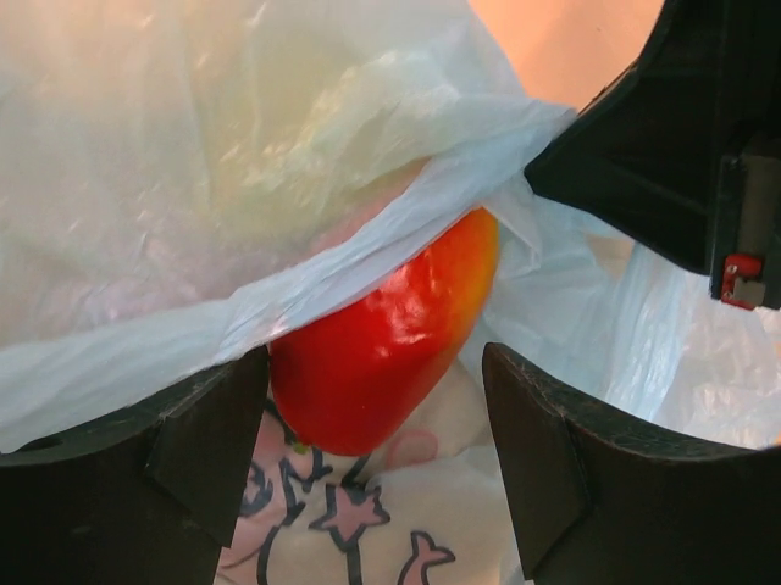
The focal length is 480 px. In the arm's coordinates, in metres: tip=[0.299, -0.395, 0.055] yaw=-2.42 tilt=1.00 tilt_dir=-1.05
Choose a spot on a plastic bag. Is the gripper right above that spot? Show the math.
Plastic bag: pixel (210, 159)
Where the gripper would land: (375, 351)
Gap right in the image ≈ -0.052 m
Gap up in the image ≈ 0.066 m
Image right, in the arm's axes = (cos(yaw), sin(yaw)) = (cos(-2.42), sin(-2.42)) = (-0.751, -0.661)
Image up, in the arm's axes = (-sin(yaw), cos(yaw)) = (0.661, -0.751)
Move = gap right × image right + gap up × image up = -0.052 × (-0.751, -0.661) + 0.066 × (0.661, -0.751) = (0.083, -0.015) m
New position = tip + move = (0.299, -0.395) + (0.083, -0.015) = (0.382, -0.410) m
Distance to move = √(0.083² + (-0.015)²) = 0.084 m
Lined up (within 0.02 m)? 0.084 ≥ 0.02, so no
